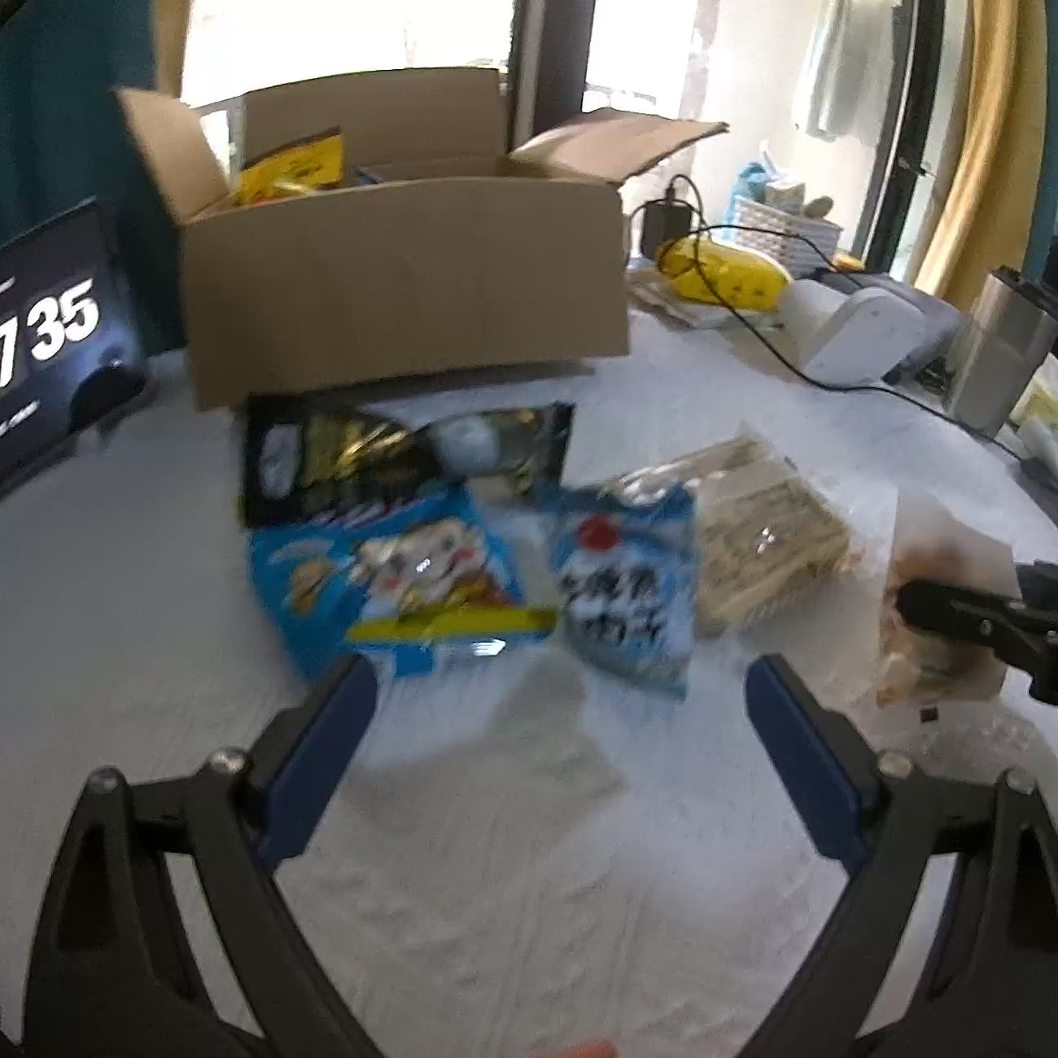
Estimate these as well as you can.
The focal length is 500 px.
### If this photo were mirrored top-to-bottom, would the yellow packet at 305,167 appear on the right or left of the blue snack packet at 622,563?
left

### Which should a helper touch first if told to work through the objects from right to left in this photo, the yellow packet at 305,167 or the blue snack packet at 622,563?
the blue snack packet

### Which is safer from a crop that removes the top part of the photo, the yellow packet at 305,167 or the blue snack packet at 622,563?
the blue snack packet

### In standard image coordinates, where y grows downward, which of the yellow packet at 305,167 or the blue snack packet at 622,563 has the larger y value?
the blue snack packet

